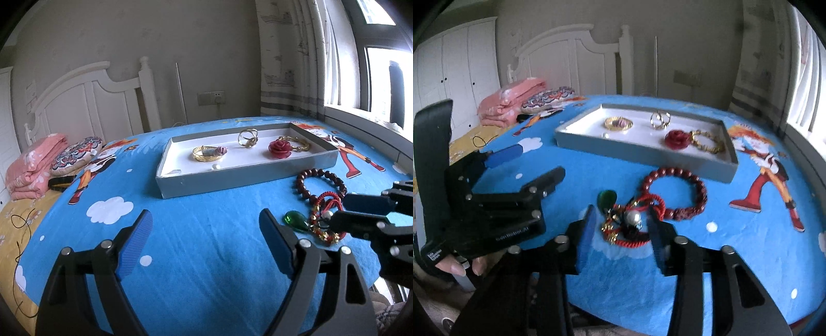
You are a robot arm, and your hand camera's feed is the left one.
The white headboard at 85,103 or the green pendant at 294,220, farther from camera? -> white headboard
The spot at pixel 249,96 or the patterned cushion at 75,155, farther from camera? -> spot at pixel 249,96
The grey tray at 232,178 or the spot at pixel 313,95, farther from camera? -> spot at pixel 313,95
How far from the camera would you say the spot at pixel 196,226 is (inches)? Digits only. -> 6.3
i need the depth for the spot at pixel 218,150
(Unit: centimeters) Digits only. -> 26.7
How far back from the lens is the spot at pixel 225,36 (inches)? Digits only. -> 29.9
